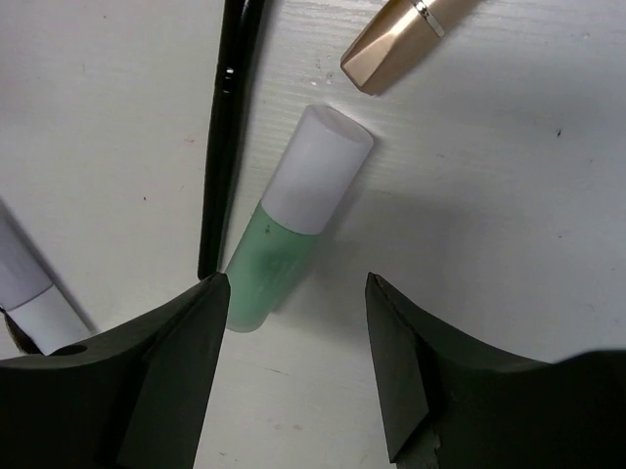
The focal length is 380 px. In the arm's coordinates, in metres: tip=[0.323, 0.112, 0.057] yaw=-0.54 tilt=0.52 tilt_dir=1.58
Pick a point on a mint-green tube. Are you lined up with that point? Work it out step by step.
Mint-green tube: at (293, 220)
Where the gripper would land: (327, 234)
Error right in the picture ≈ -0.007 m
Error up in the picture ≈ 0.018 m
Picture right, in the arm's axes = (cos(yaw), sin(yaw)) = (cos(-0.54), sin(-0.54)) = (0.858, -0.514)
Picture up, in the arm's axes = (-sin(yaw), cos(yaw)) = (0.514, 0.858)
Move = error right × picture right + error up × picture up = -0.007 × (0.858, -0.514) + 0.018 × (0.514, 0.858) = (0.003, 0.019) m
Goal = tip + move = (0.323, 0.112) + (0.003, 0.019) = (0.326, 0.131) m
Distance to move = √(0.003² + 0.019²) = 0.019 m
Lined up (within 0.02 m)? 0.019 < 0.02, so yes
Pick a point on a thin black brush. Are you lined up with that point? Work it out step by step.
Thin black brush: at (230, 127)
Where the gripper would land: (327, 234)
Error right in the picture ≈ -0.041 m
Error up in the picture ≈ 0.051 m
Picture right, in the arm's axes = (cos(yaw), sin(yaw)) = (cos(-0.54), sin(-0.54)) = (0.858, -0.514)
Picture up, in the arm's axes = (-sin(yaw), cos(yaw)) = (0.514, 0.858)
Move = error right × picture right + error up × picture up = -0.041 × (0.858, -0.514) + 0.051 × (0.514, 0.858) = (-0.009, 0.065) m
Goal = tip + move = (0.323, 0.112) + (-0.009, 0.065) = (0.314, 0.177) m
Distance to move = √((-0.009)² + 0.065²) = 0.066 m
Lined up (within 0.02 m)? 0.066 ≥ 0.02, so no
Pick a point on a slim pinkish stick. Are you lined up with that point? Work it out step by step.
Slim pinkish stick: at (401, 34)
Where the gripper would land: (327, 234)
Error right in the picture ≈ 0.029 m
Error up in the picture ≈ 0.087 m
Picture right, in the arm's axes = (cos(yaw), sin(yaw)) = (cos(-0.54), sin(-0.54)) = (0.858, -0.514)
Picture up, in the arm's axes = (-sin(yaw), cos(yaw)) = (0.514, 0.858)
Move = error right × picture right + error up × picture up = 0.029 × (0.858, -0.514) + 0.087 × (0.514, 0.858) = (0.070, 0.060) m
Goal = tip + move = (0.323, 0.112) + (0.070, 0.060) = (0.393, 0.172) m
Distance to move = √(0.070² + 0.060²) = 0.092 m
Lined up (within 0.02 m)? 0.092 ≥ 0.02, so no
